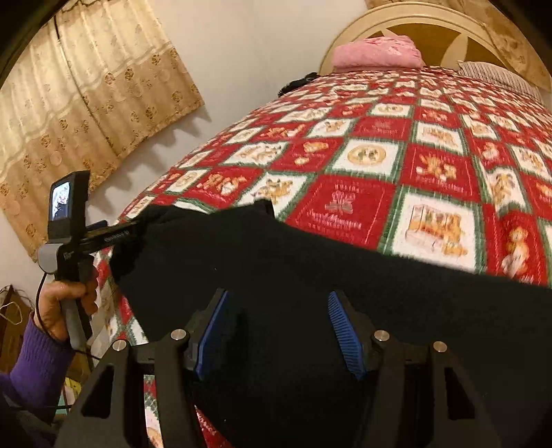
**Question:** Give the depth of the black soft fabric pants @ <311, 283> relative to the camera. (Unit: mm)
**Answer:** Around 125 mm.

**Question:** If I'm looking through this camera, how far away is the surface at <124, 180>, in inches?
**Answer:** About 40.7 in from the camera.

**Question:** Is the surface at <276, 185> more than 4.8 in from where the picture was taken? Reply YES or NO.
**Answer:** YES

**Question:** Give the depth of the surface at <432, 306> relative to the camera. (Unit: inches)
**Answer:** Looks like 3.5 in.

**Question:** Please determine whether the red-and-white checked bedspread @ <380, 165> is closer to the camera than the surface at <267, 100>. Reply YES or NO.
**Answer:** YES

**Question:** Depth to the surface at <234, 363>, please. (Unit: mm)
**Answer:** The camera is 100 mm from the surface at <234, 363>.

